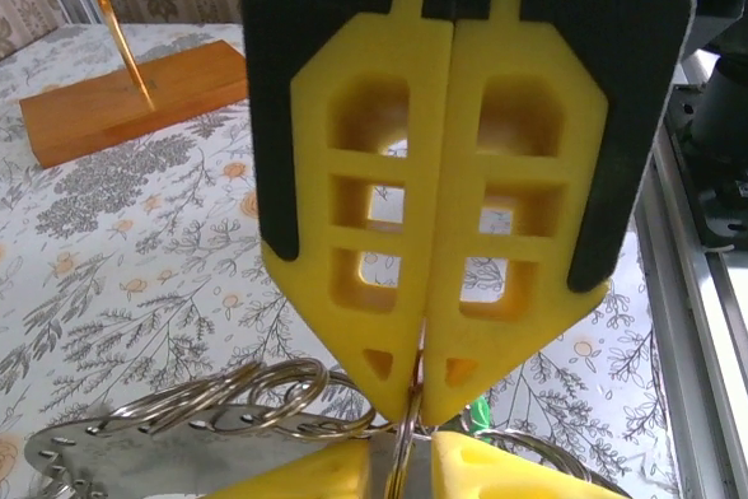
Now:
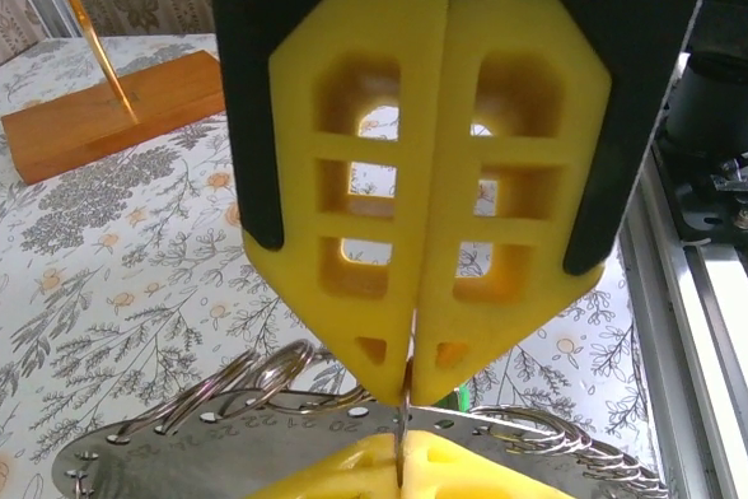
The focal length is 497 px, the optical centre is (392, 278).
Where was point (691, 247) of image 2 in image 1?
[713, 253]
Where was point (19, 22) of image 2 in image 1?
[40, 7]
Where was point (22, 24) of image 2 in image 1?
[42, 9]
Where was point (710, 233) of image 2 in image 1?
[734, 240]
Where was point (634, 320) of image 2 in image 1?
[653, 325]
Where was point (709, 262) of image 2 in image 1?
[731, 270]
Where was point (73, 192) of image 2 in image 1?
[88, 177]
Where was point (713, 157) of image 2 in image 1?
[738, 163]
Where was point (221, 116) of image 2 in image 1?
[238, 108]
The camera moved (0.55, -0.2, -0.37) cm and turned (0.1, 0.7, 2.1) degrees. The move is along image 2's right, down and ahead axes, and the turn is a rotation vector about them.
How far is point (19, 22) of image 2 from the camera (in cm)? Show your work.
Same point in image 1: (40, 7)
Lens distortion: small
Without the rotation = (40, 7) rotated by (-0.1, -0.7, -2.1) degrees = (21, 19)
Shift in y = 19 - 22 = -3 px, too small to triangulate
Depth by eye ~ 65.9 cm
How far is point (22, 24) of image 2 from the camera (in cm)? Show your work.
Same point in image 1: (42, 9)
Lens distortion: small
Without the rotation = (42, 9) rotated by (-0.1, -0.7, -2.1) degrees = (23, 21)
Shift in y = 21 - 24 = -3 px, too small to triangulate
Depth by eye ~ 66.3 cm
